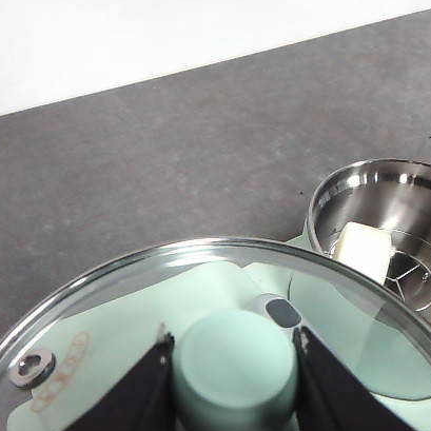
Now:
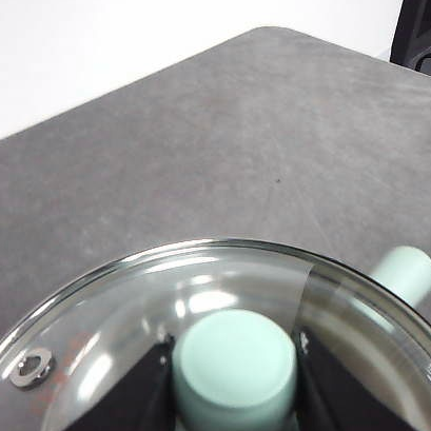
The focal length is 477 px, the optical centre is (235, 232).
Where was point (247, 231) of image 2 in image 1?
hidden
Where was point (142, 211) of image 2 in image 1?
[319, 136]
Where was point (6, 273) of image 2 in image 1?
[222, 155]
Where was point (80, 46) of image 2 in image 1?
[292, 0]
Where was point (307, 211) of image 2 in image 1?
out of view
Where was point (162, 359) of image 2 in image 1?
on the gripper
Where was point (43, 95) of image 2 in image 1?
[255, 34]
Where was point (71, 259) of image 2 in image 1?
[266, 156]
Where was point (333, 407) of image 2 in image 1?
on the gripper
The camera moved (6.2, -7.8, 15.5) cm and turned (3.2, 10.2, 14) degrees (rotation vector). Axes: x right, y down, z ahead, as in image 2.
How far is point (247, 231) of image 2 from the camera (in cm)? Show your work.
In image 1: hidden, so can't triangulate
Depth by eye ~ 46.5 cm
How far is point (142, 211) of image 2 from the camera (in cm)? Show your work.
In image 1: (319, 136)
Lens distortion: small
Without the rotation = (319, 136) rotated by (-3.2, -10.2, -14) degrees = (212, 157)
Disparity in x = 212 - 142 = 70 px
Pixels from centre = 212 - 235 = -23 px
Depth = (focal length * move right - pixels from centre * move ahead) / disparity = (477 * 6.2 - (-23) * 15.5) / 70 = (2957.4 - (-356.5)) / 70 = 3313.9 / 70 = 47.3 cm
